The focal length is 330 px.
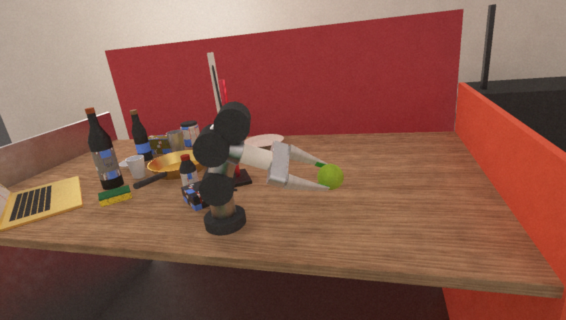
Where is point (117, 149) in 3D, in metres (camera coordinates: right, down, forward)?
(-0.870, -0.058, 1.750)

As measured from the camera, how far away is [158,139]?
1.56 m

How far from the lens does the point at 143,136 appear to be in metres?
1.47

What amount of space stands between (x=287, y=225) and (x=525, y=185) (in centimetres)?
56.4

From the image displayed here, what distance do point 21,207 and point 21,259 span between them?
0.44 meters

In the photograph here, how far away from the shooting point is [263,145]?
5.043 ft

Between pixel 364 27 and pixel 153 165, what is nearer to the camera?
pixel 153 165

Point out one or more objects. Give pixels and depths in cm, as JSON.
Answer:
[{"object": "sponge", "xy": [114, 196], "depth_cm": 111.2}, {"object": "cup", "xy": [176, 140], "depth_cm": 147.5}, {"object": "bottle", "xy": [140, 137], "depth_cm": 146.7}]

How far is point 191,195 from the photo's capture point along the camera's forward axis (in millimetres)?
1005

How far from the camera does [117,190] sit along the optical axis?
1.15 meters

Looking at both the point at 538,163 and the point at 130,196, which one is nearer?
the point at 538,163

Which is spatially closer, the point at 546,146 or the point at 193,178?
the point at 546,146

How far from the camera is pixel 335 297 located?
69.73 inches

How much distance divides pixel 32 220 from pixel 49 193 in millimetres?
216

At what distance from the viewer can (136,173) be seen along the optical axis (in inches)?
51.21

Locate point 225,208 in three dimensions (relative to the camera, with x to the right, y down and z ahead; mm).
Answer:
(-150, 126, 863)

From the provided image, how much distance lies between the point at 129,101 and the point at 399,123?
1527mm

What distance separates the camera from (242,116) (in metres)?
0.77
